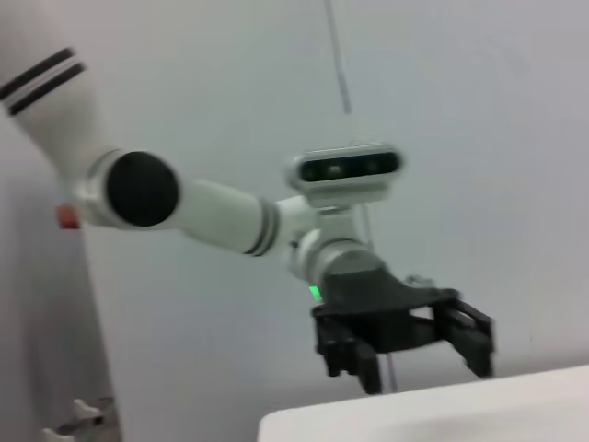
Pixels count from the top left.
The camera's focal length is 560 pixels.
Input: Is the camera more than 54 cm away from the spot at pixel (6, 332)? True or false?
Output: True
Input: Estimate how far the spot at pixel (509, 302) lies from the spot at pixel (6, 332) in the physical scene.
Output: 113.2 cm
Input: Tell me how far it is between the spot at pixel (155, 339) and the spot at pixel (154, 221).
Output: 40.6 cm
Input: The spot at pixel (509, 302) is how far from the camera?
Output: 76.8 cm
Input: What's the camera's distance to the spot at pixel (154, 221)?
Output: 43.7 cm
Input: Can you tell how far the spot at pixel (155, 339) is from the camera?
Output: 79.6 cm
